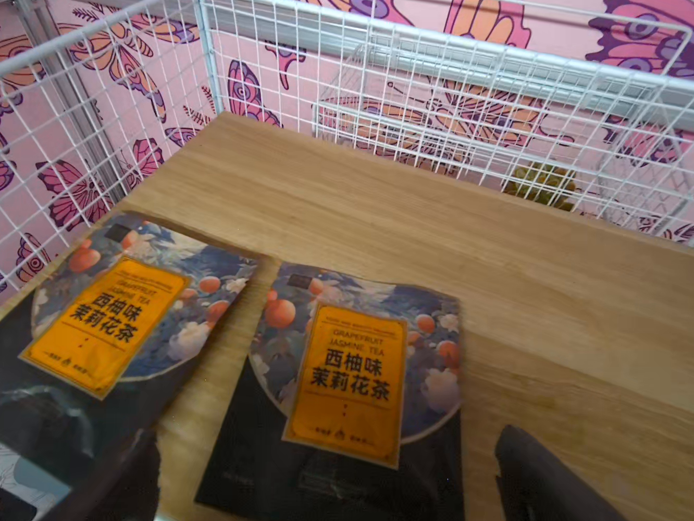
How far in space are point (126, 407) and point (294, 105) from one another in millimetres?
458

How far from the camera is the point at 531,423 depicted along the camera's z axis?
12.9cm

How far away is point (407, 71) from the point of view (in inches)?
16.07

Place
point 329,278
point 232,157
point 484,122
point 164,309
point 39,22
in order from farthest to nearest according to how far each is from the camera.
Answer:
point 39,22 > point 484,122 > point 232,157 > point 329,278 > point 164,309

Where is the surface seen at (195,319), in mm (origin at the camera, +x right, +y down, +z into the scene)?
(-59, 21, 134)

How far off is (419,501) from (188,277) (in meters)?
0.113

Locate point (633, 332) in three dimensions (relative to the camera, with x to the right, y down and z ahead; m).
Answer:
(0.122, 0.029, 0.158)

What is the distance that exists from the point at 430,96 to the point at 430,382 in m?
0.376

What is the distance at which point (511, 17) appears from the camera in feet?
1.171

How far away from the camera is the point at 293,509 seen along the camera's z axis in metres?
0.105

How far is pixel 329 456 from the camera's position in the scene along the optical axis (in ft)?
0.374

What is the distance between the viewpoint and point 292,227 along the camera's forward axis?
174 millimetres

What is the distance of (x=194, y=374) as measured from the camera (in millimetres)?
125

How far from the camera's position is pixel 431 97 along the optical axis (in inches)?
16.80

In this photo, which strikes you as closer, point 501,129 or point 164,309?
point 164,309

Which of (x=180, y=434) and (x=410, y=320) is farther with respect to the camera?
(x=410, y=320)

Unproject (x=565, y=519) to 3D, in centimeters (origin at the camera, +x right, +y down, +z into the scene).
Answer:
(4.3, 4.8, 7.4)

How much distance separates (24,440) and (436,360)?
0.138 meters

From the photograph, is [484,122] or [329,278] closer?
[329,278]

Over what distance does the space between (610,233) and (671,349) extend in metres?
0.064

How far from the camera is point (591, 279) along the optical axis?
0.573ft

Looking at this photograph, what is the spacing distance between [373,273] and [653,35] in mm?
382

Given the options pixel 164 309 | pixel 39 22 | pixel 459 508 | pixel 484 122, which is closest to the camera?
pixel 459 508
